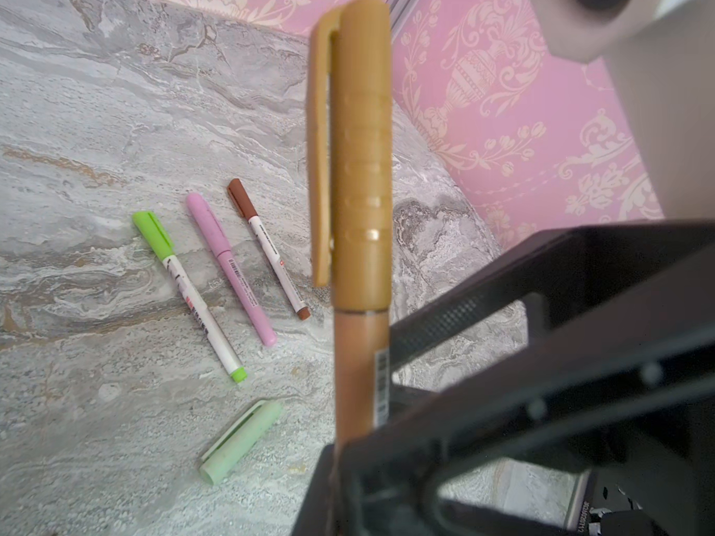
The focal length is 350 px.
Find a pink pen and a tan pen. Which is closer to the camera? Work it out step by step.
Pink pen: at (199, 208), depth: about 29.4 cm
Tan pen: at (348, 41), depth: about 6.7 cm
Depths: 6.7 < 29.4
Closer to the camera: tan pen
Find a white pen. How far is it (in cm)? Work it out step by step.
Position in the image: (144, 219)
Opposite edges: (140, 211), (244, 379)
Size in pixels = sqrt((244 - 140)^2 + (379 - 211)^2) = 198 px
True size: about 14.1 cm
Depth = focal length * true size / size in pixels = 350 * 14.1 / 198 = 24.9 cm
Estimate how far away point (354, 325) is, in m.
0.070
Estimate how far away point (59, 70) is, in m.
0.298
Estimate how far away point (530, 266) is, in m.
0.097
